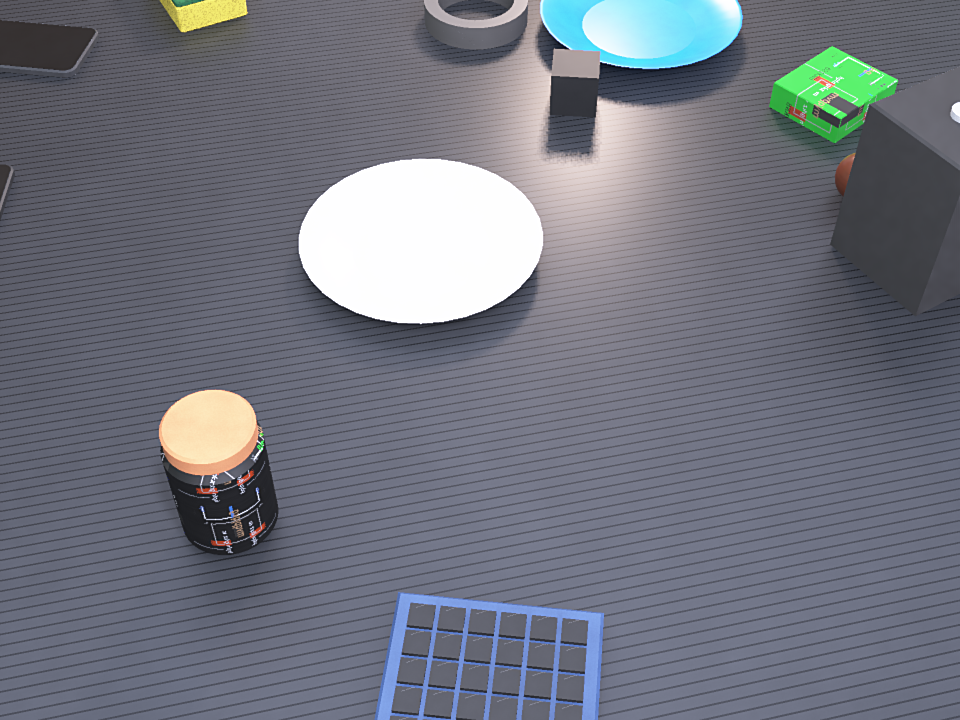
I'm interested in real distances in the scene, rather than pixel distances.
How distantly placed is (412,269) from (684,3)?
0.467 metres

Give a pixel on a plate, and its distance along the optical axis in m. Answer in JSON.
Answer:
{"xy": [420, 241], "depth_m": 1.018}

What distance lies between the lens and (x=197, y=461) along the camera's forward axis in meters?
0.743

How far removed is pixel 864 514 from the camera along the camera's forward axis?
33.03 inches

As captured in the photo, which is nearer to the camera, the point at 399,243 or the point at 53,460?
the point at 53,460

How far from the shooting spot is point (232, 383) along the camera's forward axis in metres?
0.919

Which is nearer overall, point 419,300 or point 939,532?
point 939,532

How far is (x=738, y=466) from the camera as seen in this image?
86.7cm

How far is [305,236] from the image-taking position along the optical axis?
100.3cm

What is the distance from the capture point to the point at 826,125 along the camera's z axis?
3.629 feet

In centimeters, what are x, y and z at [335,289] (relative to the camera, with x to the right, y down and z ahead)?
(-11.2, -5.5, 96.4)

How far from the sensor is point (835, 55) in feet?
3.790

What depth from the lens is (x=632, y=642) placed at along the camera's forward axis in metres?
0.774

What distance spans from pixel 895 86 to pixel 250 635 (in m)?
0.761

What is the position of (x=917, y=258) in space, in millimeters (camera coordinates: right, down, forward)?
(330, -76, 935)

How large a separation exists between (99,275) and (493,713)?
0.498 metres

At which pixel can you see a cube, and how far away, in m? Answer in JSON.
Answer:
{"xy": [574, 83], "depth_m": 1.112}

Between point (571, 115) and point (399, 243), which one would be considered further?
point (571, 115)

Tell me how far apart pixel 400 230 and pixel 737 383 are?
0.305 metres
